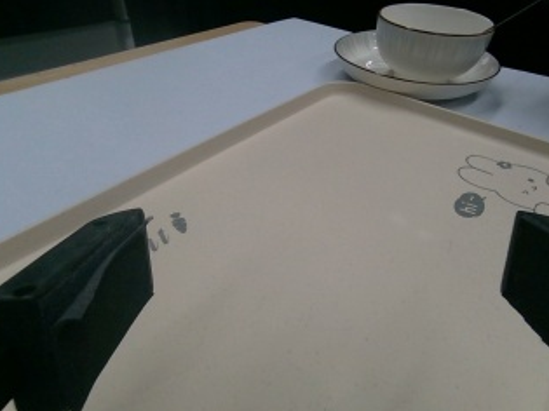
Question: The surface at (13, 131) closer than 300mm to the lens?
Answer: No.

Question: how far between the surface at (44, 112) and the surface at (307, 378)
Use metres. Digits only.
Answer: 0.372

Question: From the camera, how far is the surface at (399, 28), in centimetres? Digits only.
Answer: 40.5

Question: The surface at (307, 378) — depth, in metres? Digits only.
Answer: 0.181

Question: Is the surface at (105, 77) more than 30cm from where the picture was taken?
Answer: Yes.

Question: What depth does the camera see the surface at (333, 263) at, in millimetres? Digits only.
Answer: 239

